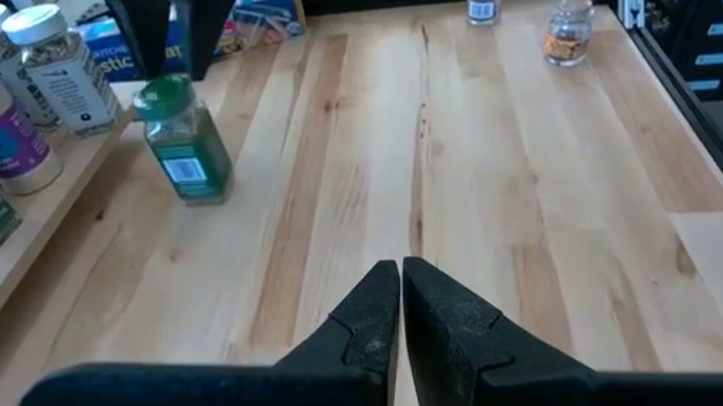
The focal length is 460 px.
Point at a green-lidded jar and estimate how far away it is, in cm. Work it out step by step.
Location: (181, 132)
Edge pixels: (156, 78), (211, 202)
Size in pixels = √((211 − 156)² + (202 − 78)²) = 136 px
Real size ≈ 11.0 cm
Distance from the camera = focal length × real size / size in pixels = 460 × 11.0 / 136 = 37.2 cm
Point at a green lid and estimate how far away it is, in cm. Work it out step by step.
Location: (162, 99)
Edge pixels: (135, 107), (191, 88)
Size in pixels = √((191 − 135)² + (107 − 88)²) = 59 px
Real size ≈ 4.2 cm
Distance from the camera = focal length × real size / size in pixels = 460 × 4.2 / 59 = 32.7 cm
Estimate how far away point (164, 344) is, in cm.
31.4
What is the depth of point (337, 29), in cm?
60.5
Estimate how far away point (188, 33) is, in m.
0.305
